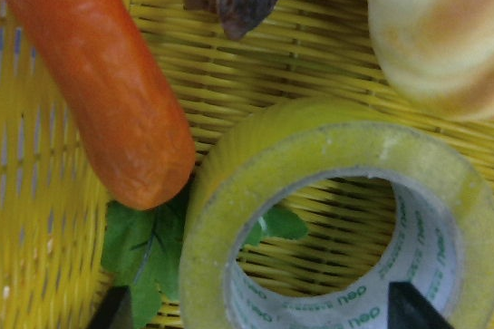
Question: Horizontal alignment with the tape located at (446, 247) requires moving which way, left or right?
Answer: Right

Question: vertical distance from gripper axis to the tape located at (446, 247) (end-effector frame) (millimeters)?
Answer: Up 23 mm

